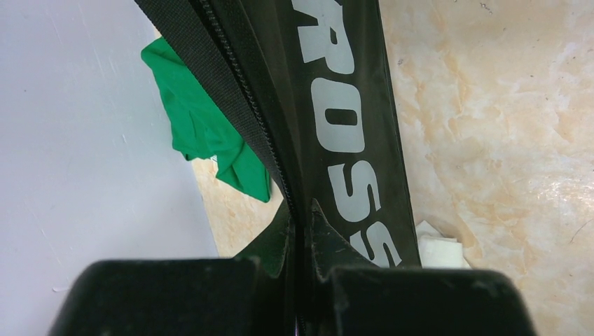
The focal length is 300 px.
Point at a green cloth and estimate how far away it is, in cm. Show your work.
Pixel: (206, 136)
Edges: (142, 58), (248, 195)
Span in the image = sqrt((248 - 142)^2 + (195 - 58)^2) = 173 px
True span: about 23.9 cm
Depth = focal length * true span / span in the image = 300 * 23.9 / 173 = 41.4 cm
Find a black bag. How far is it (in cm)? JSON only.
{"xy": [312, 80], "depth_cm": 16.9}
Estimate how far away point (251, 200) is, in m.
0.480
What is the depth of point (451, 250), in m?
0.272
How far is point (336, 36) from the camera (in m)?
0.198
